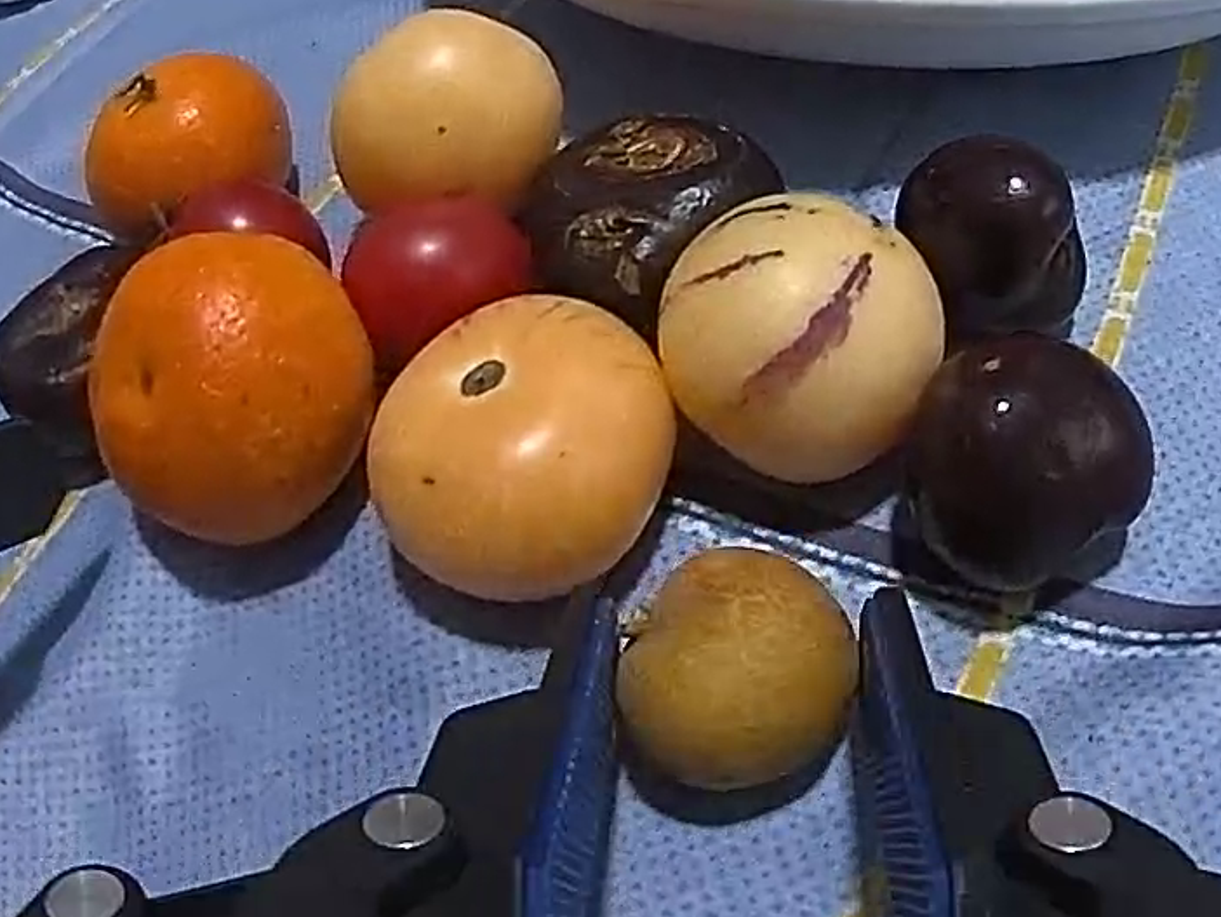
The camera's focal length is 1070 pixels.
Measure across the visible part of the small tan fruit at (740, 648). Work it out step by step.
True size ≈ 2.9 cm
Edge pixels: (720, 796), (755, 548)
Size in pixels = √((755 − 720)² + (796 − 548)²) = 250 px
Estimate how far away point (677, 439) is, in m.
0.145
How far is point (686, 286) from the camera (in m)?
0.141
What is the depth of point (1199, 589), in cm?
13.7
